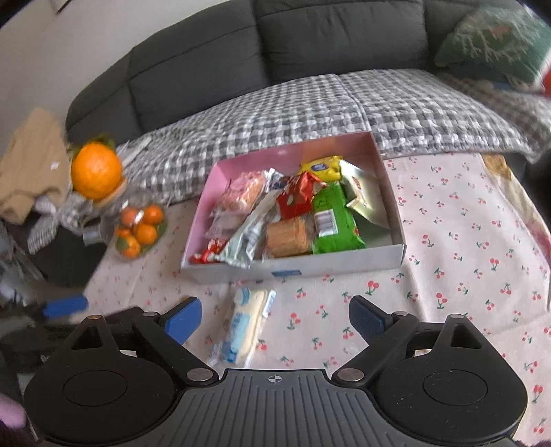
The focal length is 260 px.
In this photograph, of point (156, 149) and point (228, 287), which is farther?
point (156, 149)

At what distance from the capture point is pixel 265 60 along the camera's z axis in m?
0.73

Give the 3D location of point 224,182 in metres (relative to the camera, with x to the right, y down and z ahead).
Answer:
(-0.087, -0.092, 0.419)

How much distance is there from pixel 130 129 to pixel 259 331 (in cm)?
105.5

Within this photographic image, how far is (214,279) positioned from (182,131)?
537mm

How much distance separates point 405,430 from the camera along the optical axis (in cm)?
3.6

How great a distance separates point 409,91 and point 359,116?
19.9cm

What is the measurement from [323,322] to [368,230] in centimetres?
12.0

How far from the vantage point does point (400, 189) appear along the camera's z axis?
1.099ft

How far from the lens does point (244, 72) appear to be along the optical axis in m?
0.74

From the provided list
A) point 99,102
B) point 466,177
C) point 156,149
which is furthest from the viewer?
point 99,102

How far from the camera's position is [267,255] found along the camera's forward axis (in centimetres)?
26.0

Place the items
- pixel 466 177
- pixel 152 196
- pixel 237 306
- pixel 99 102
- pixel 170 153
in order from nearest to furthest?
pixel 237 306
pixel 466 177
pixel 152 196
pixel 170 153
pixel 99 102

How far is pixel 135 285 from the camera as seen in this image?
1.221 ft

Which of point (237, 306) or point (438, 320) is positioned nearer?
point (438, 320)

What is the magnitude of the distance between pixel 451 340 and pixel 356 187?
0.784 ft

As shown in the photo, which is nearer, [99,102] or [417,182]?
[417,182]

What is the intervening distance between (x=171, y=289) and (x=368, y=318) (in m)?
0.30

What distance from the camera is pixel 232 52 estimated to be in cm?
71.7

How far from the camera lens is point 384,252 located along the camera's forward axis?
0.757 ft

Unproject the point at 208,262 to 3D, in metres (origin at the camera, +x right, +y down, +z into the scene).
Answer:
(-0.079, 0.029, 0.293)

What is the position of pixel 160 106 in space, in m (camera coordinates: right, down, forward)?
(-0.447, -0.512, 0.834)

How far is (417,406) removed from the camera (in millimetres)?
41
